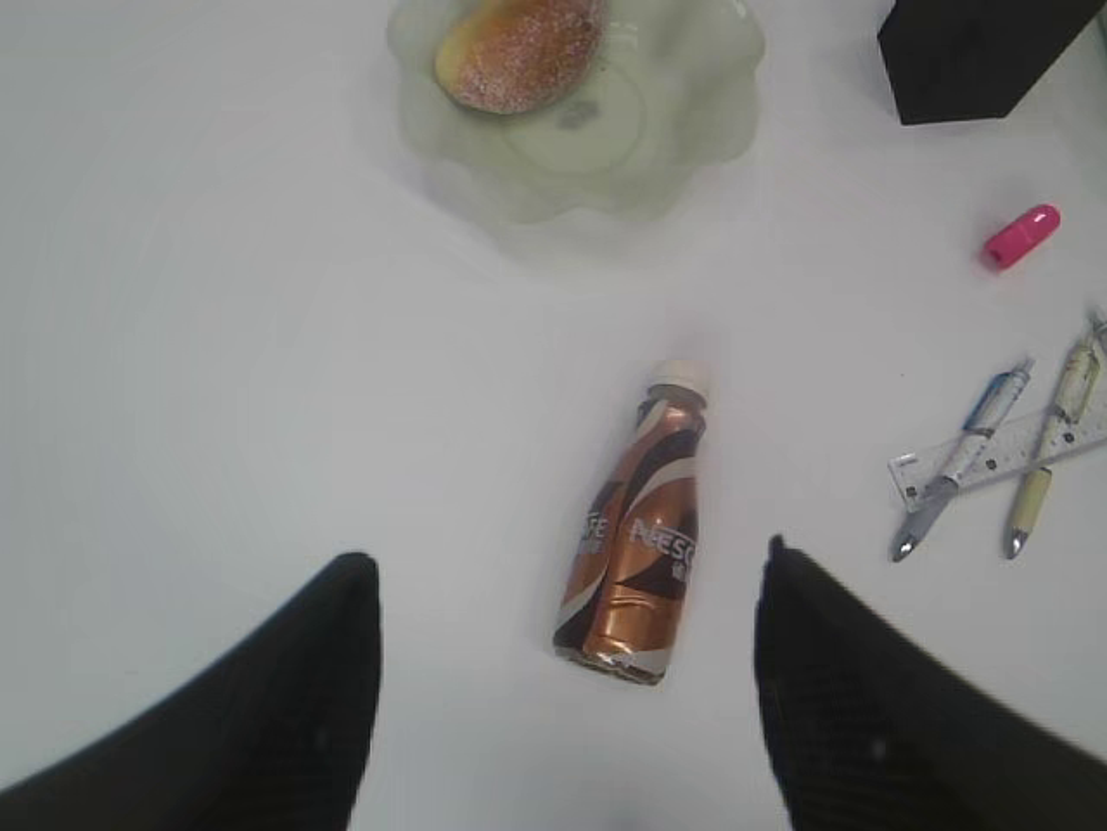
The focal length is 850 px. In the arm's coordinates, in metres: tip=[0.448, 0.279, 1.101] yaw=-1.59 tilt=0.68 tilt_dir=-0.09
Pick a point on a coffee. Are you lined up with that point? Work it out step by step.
Coffee: pixel (635, 563)
Spot straight below the gripper: (519, 649)
Offset right in the image: about 0.052 m
Offset up in the image: about 0.038 m
Image right, in the arm's axes = (cos(yaw), sin(yaw)) = (cos(-1.59), sin(-1.59)) = (-0.019, -1.000)
Image up, in the arm's axes = (-sin(yaw), cos(yaw)) = (1.000, -0.019)
Move = offset right * image right + offset up * image up = 0.052 * (-0.019, -1.000) + 0.038 * (1.000, -0.019) = (0.037, -0.053) m
Goal = tip + move = (0.448, 0.279) + (0.037, -0.053) = (0.485, 0.226) m
Length of the move = sqrt(0.037^2 + (-0.053)^2) = 0.065 m
Lined up (within 0.02 m)? 0.065 >= 0.02, so no
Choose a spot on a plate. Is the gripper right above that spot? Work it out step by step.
Plate: pixel (692, 139)
Spot straight below the gripper: (519, 649)
Offset right in the image: about 0.095 m
Offset up in the image: about 0.294 m
Image right, in the arm's axes = (cos(yaw), sin(yaw)) = (cos(-1.59), sin(-1.59)) = (-0.019, -1.000)
Image up, in the arm's axes = (-sin(yaw), cos(yaw)) = (1.000, -0.019)
Move = offset right * image right + offset up * image up = 0.095 * (-0.019, -1.000) + 0.294 * (1.000, -0.019) = (0.292, -0.101) m
Goal = tip + move = (0.448, 0.279) + (0.292, -0.101) = (0.740, 0.178) m
Length of the move = sqrt(0.292^2 + (-0.101)^2) = 0.309 m
Lined up (within 0.02 m)? 0.309 >= 0.02, so no
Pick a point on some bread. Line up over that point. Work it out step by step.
Bread: pixel (514, 49)
Spot straight below the gripper: (519, 649)
Offset right in the image: about -0.013 m
Offset up in the image: about 0.325 m
Image right, in the arm's axes = (cos(yaw), sin(yaw)) = (cos(-1.59), sin(-1.59)) = (-0.019, -1.000)
Image up, in the arm's axes = (-sin(yaw), cos(yaw)) = (1.000, -0.019)
Move = offset right * image right + offset up * image up = -0.013 * (-0.019, -1.000) + 0.325 * (1.000, -0.019) = (0.325, 0.007) m
Goal = tip + move = (0.448, 0.279) + (0.325, 0.007) = (0.773, 0.286) m
Length of the move = sqrt(0.325^2 + 0.007^2) = 0.325 m
Lined up before moving (within 0.02 m)? 0.325 >= 0.02, so no
